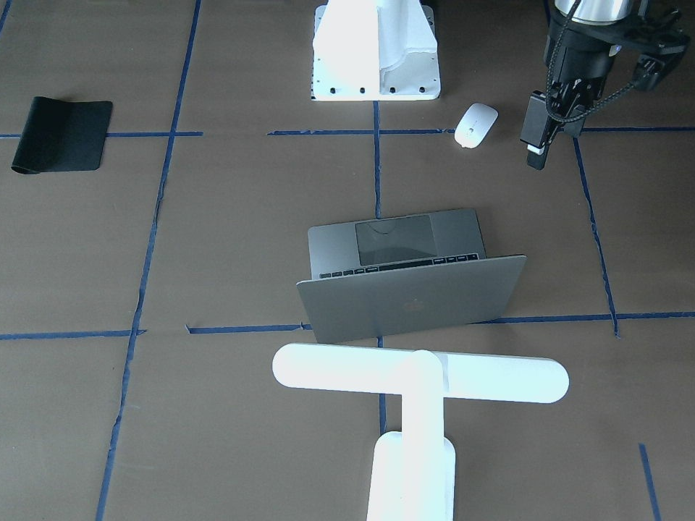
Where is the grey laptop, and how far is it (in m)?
(380, 278), 0.652 m
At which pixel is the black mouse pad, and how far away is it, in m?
(58, 135), 0.959 m
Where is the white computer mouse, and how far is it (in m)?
(476, 123), 0.986 m
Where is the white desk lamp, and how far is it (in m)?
(413, 474), 0.422 m
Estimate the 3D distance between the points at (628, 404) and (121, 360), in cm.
80.9
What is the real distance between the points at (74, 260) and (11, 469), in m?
0.331
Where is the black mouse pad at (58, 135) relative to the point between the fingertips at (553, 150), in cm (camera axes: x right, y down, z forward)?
-85.9, -10.3, 32.8
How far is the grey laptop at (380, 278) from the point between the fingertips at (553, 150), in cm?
27.4
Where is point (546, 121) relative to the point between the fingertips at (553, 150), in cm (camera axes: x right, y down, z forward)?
-3.6, -0.8, -10.1
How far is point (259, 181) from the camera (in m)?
0.938
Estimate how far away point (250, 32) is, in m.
1.089
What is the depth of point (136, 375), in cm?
78.2
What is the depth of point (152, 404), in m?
0.770
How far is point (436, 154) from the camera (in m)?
0.982
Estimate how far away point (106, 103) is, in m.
0.999
